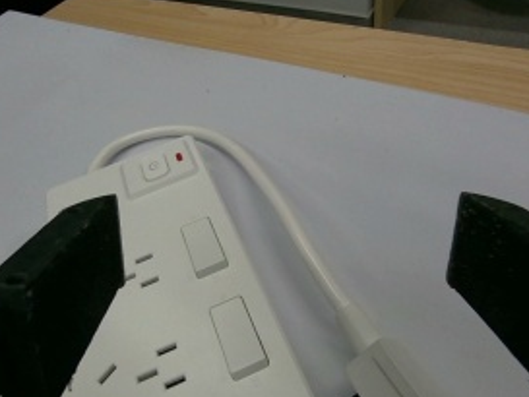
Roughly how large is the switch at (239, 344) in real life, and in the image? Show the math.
True span ≈ 2.7 cm
Endpoints: (223, 304), (251, 372)
Apparent span = sqrt((251 - 223)^2 + (372 - 304)^2) = 74 px
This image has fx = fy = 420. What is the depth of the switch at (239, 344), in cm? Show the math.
Depth = focal length * true span / apparent span = 420 * 2.7 / 74 = 15.3 cm
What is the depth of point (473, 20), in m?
1.33
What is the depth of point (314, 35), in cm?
36.6
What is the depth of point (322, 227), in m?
0.21
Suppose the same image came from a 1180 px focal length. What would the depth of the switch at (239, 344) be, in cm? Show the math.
Depth = focal length * true span / apparent span = 1180 * 2.7 / 74 = 43.1 cm
